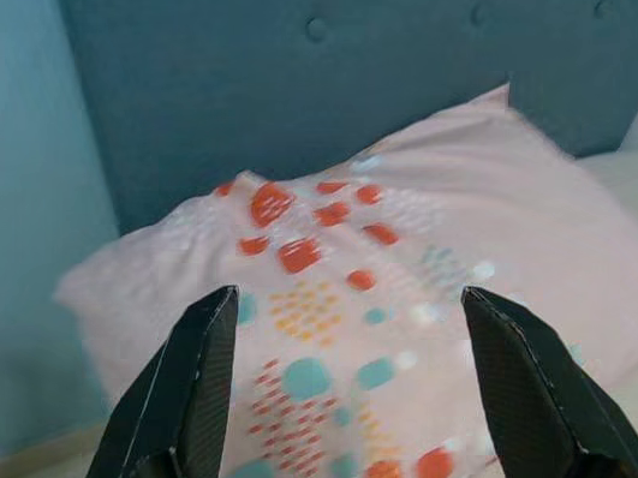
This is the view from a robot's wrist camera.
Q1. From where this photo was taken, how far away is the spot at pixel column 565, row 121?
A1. It's about 31.7 inches away.

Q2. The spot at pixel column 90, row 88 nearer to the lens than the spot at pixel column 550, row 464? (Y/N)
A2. N.

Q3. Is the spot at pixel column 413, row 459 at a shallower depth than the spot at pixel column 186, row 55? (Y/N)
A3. Y.

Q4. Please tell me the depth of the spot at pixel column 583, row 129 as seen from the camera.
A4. Around 33.1 inches.

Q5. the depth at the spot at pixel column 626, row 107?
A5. Depth: 34.0 inches.

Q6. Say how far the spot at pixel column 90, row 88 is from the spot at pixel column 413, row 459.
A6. The distance is about 16.3 inches.

